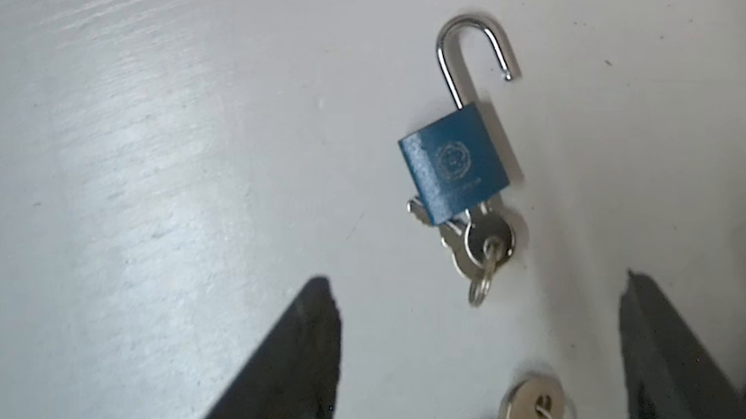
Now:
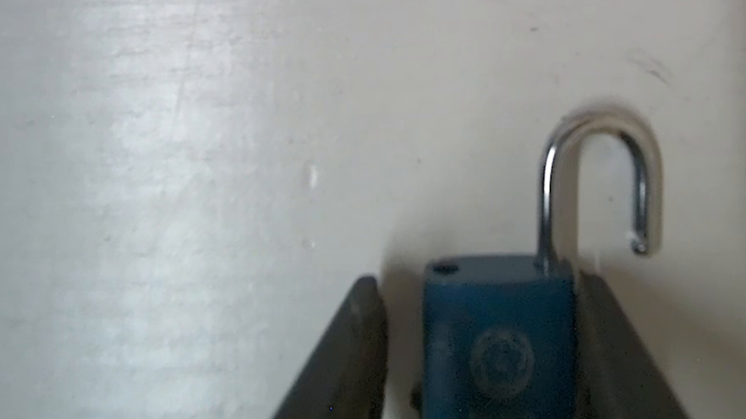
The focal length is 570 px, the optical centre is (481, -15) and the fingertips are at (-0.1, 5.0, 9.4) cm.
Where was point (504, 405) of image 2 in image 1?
[463, 180]
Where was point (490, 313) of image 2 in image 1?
[438, 138]
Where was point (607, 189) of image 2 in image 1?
[481, 55]
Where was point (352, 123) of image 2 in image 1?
[336, 67]
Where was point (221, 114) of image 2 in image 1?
[259, 82]
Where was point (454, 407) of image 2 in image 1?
[439, 192]
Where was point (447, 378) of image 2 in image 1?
[428, 178]
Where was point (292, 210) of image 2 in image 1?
[311, 125]
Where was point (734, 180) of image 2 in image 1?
[555, 39]
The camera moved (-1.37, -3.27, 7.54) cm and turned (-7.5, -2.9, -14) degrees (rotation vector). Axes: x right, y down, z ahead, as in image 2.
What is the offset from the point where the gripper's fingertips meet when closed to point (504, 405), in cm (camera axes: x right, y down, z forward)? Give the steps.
Same point in image 1: (463, 180)
Lens distortion: small
Corrected for the turn = (463, 180) rotated by (7.5, 2.9, 14) degrees = (456, 94)
Shift in y = 94 − 405 = -311 px
Pixels from centre = 94 − (-15) = 109 px
Depth = (focal length × move down − pixels from centre × move ahead) ÷ shift = (570 × (-3.27) − 109 × 7.54) ÷ (-311) = (-1863.9 − 821.86) ÷ (-311) = -2685.76 ÷ (-311) = 8.6 cm
Right of the camera ≈ 0.3 cm
Down from the camera ≈ 6.0 cm
Offset = (right, down, depth) − fingertips = (0.3, 6.0, 8.6) − (-0.1, 5.0, 9.4) = (0.4, 1.0, -0.8) cm
Between the fingers? yes
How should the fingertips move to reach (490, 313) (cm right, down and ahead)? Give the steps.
Same point in image 1: (438, 138)
Lens distortion: small
Corrected for the turn = (438, 138) rotated by (7.5, 2.9, 14) degrees = (442, 50)
Shift in y = 50 − 313 = -263 px
Pixels from centre = 50 − (-15) = 65 px
Depth = (focal length × move down − pixels from centre × move ahead) ÷ shift = (570 × (-3.27) − 65 × 7.54) ÷ (-263) = (-1863.9 − 490.1) ÷ (-263) = -2354 ÷ (-263) = 9.0 cm
Right of the camera ≈ 0.1 cm
Down from the camera ≈ 4.8 cm
Offset = (right, down, depth) − fingertips = (0.1, 4.8, 9.0) − (-0.1, 5.0, 9.4) = (0.2, -0.2, -0.4) cm
Between the fingers? yes
